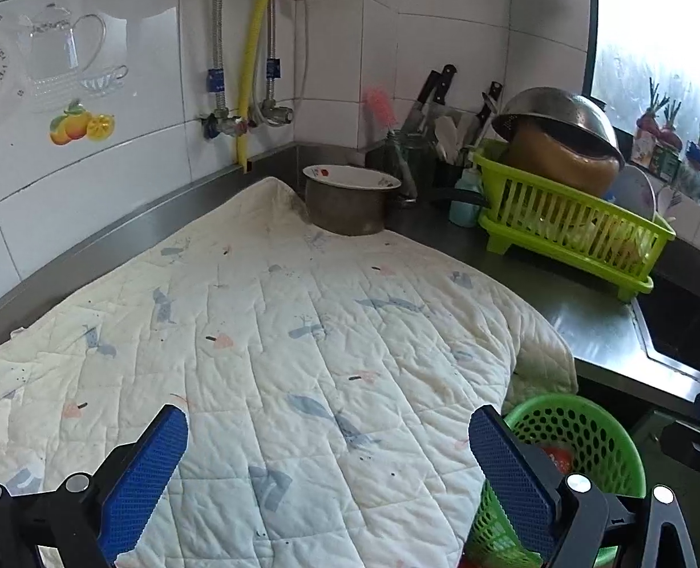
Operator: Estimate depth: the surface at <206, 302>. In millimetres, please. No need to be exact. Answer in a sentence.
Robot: The camera is separated from the surface at <206, 302> by 456 millimetres.
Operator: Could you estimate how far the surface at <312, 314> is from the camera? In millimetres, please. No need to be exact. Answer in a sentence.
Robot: Measured from the camera, the surface at <312, 314> is 451 millimetres away.
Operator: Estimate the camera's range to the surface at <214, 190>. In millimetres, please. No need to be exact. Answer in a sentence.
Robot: The picture puts the surface at <214, 190> at a depth of 566 millimetres.
